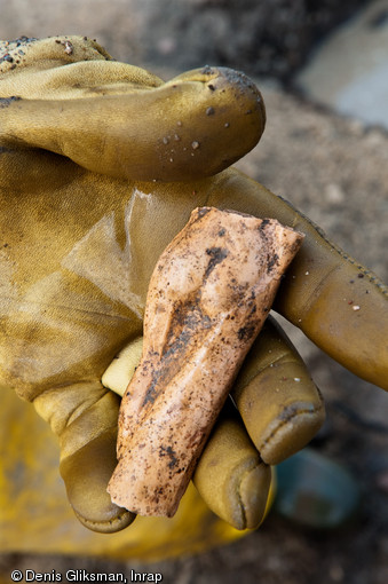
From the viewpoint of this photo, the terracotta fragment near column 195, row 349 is 10.3 inches away.
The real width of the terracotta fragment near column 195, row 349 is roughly 1.1 inches.
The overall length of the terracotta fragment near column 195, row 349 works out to 3.5 inches.
